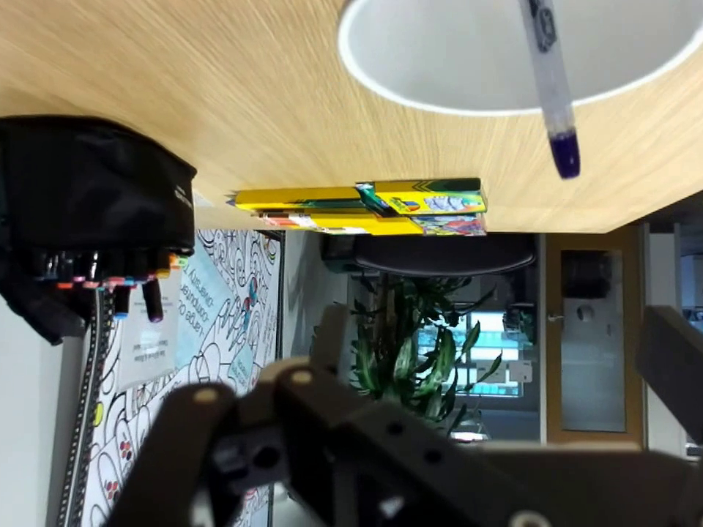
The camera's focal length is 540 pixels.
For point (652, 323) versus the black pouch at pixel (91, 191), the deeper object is the black pouch at pixel (91, 191).
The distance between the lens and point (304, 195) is 780 millimeters.
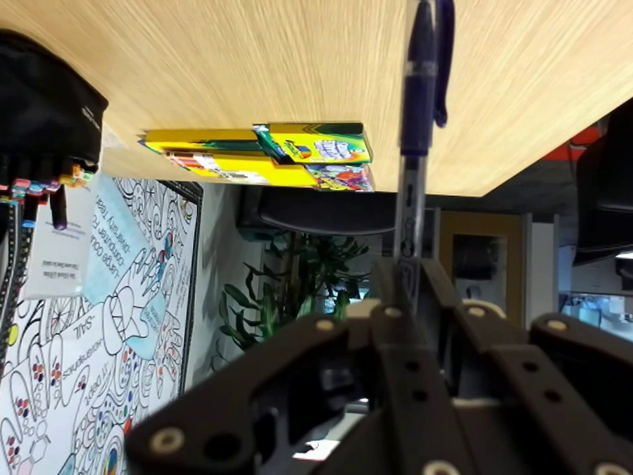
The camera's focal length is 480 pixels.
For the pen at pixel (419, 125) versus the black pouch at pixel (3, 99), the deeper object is the black pouch.
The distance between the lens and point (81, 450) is 1201 millimeters.
